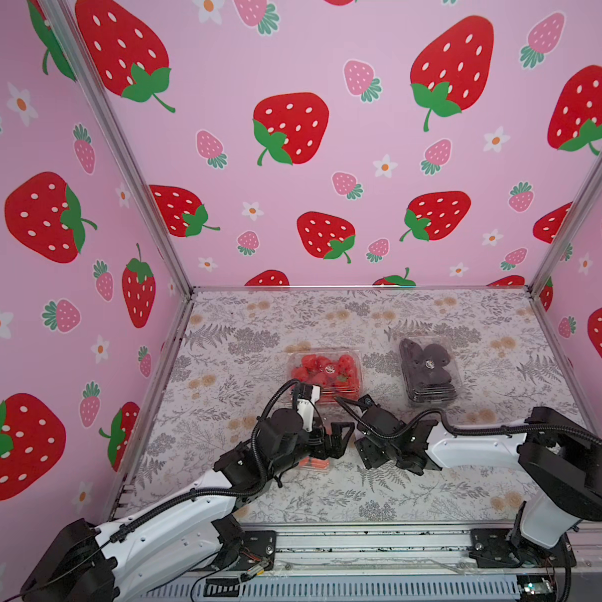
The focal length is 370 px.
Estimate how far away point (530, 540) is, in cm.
63.5
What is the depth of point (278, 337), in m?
1.11
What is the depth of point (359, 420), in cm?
68.5
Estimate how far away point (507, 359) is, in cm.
106.3
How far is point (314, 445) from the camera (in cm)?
71.5
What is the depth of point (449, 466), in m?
0.62
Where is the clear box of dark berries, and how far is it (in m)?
(430, 377), 0.956 m
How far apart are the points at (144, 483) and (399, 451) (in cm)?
60.0
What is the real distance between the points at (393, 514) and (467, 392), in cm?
37.8
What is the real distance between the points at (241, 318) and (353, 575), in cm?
75.4
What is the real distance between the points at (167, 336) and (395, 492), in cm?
83.1
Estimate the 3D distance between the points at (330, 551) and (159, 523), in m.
0.41
